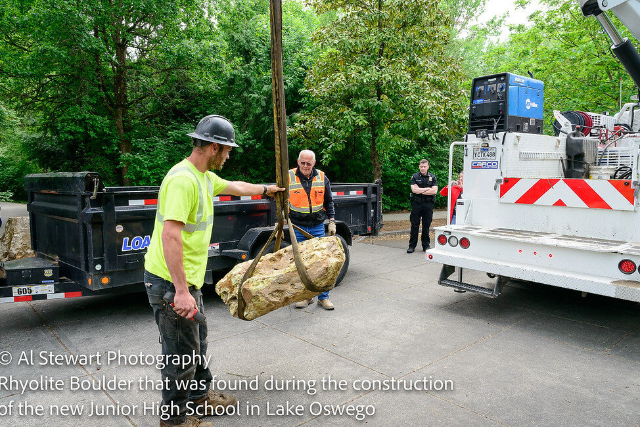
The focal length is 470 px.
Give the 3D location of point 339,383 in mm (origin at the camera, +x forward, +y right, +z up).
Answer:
(3726, 156, -1362)

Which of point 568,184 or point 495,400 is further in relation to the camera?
point 568,184

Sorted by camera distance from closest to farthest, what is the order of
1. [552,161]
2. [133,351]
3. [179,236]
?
[179,236], [133,351], [552,161]

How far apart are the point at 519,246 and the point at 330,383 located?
2676 millimetres

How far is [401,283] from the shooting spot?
7022mm

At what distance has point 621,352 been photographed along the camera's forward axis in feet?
14.3

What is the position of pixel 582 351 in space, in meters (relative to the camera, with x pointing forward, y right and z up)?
(4.39, 2.48, -1.31)

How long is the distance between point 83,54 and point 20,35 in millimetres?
1741

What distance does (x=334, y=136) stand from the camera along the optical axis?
447 inches

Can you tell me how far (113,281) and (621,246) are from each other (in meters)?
5.16

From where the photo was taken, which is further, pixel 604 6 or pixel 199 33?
pixel 199 33

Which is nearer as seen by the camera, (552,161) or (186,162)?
(186,162)

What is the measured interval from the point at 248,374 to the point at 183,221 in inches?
70.4

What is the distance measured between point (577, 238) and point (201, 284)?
4123mm

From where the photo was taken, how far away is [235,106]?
1444cm

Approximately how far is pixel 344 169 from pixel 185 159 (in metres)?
13.9

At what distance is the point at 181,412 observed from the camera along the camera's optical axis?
2.98 metres

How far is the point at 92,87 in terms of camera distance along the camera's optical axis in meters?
12.0

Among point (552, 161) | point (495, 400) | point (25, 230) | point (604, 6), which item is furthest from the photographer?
point (25, 230)

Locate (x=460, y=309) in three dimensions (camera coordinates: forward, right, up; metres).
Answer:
(5.71, 1.73, -1.18)

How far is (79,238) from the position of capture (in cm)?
484

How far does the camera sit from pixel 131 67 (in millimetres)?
12536

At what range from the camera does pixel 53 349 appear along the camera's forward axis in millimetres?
4427
